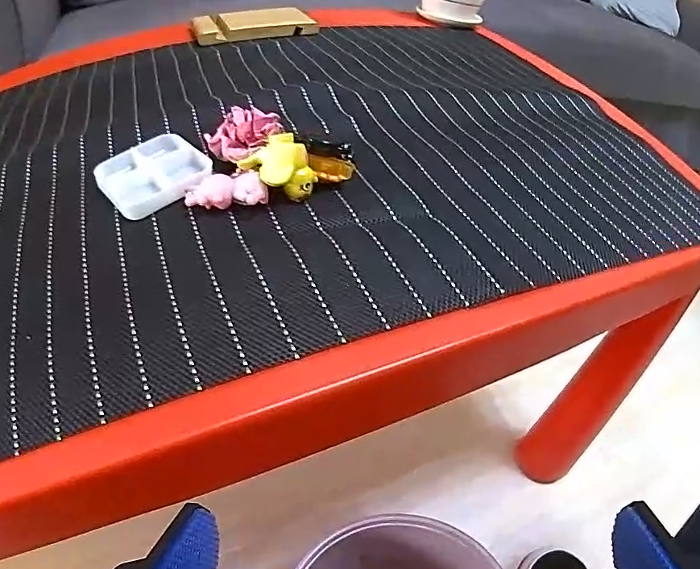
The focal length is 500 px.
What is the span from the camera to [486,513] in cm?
60.7

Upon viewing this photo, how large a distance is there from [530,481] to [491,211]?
20.58 inches

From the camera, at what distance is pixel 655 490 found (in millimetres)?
635

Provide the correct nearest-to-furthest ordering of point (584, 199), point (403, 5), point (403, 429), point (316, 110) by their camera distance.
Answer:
point (584, 199), point (316, 110), point (403, 429), point (403, 5)

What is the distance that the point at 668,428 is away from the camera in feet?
2.37

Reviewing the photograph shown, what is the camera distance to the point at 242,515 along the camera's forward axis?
22.96 inches

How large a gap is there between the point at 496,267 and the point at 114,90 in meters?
0.35

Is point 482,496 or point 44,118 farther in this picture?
point 482,496

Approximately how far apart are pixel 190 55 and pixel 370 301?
14.38 inches

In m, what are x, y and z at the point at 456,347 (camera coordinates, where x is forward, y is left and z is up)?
(0.204, -0.045, -0.026)

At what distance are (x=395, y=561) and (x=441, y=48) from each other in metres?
0.56

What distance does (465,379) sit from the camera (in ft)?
0.73

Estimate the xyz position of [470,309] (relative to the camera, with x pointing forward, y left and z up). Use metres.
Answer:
(0.218, -0.054, -0.011)

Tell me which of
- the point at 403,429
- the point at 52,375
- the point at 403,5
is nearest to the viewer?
the point at 52,375

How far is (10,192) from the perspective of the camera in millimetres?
265

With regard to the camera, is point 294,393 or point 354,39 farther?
point 354,39

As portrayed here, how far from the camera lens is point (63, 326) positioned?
7.68 inches

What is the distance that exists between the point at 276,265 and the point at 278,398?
0.232 ft

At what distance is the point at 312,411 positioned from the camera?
0.611ft

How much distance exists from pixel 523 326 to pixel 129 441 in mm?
175

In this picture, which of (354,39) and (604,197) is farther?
(354,39)

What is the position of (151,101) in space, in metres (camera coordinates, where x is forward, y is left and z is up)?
(0.355, 0.159, 0.149)

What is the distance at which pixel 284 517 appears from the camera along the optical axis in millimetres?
588
